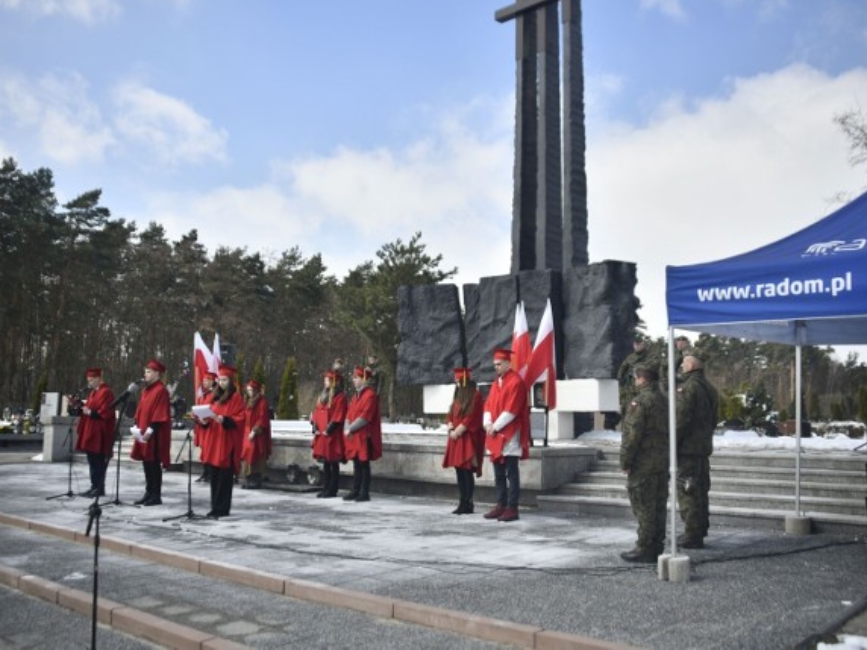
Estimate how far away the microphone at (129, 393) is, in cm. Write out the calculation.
Edges: (141, 379), (115, 406)
True span across the line of sight ≈ 35.9 cm
Apparent span = √((141 − 115)² + (406 − 379)²) = 37 px
Focal length ≈ 810 px
Distance from the camera = focal length × true span ÷ apparent span = 810 × 35.9 ÷ 37 = 785.9 cm
